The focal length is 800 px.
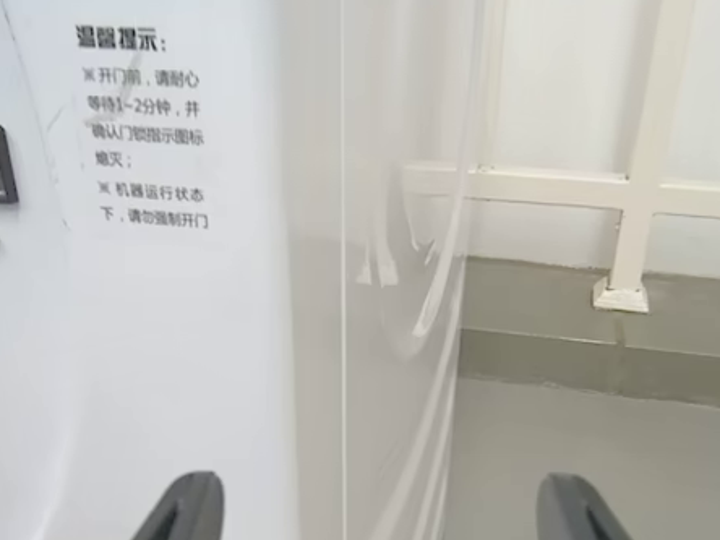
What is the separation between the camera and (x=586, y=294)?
3.927 ft

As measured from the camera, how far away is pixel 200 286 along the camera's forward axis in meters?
0.217

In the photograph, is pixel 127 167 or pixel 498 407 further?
pixel 498 407

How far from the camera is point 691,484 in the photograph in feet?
2.922

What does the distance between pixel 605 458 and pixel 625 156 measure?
47.0 cm

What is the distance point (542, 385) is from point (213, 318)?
0.930m

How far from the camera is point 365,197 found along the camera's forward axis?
0.283 meters

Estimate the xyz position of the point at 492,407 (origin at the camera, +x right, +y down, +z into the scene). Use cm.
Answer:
(17.1, 18.1, 103.8)

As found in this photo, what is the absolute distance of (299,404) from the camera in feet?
0.762

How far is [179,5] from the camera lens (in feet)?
0.637

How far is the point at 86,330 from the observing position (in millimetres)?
231

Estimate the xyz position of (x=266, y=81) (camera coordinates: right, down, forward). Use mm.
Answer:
(-22, -42, 197)

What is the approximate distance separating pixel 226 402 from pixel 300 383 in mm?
22

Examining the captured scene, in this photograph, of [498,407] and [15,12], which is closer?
[15,12]

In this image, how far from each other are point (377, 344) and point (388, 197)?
0.059m

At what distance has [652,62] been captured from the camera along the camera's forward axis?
105.5 centimetres

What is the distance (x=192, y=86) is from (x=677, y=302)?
1109 mm

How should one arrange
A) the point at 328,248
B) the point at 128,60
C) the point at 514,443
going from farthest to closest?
the point at 514,443
the point at 328,248
the point at 128,60

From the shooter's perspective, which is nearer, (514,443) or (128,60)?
(128,60)

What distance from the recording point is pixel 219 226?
210mm

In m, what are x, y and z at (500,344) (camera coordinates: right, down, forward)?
(0.189, 0.103, 1.094)

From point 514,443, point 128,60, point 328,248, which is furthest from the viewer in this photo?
point 514,443

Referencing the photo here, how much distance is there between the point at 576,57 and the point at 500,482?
621mm
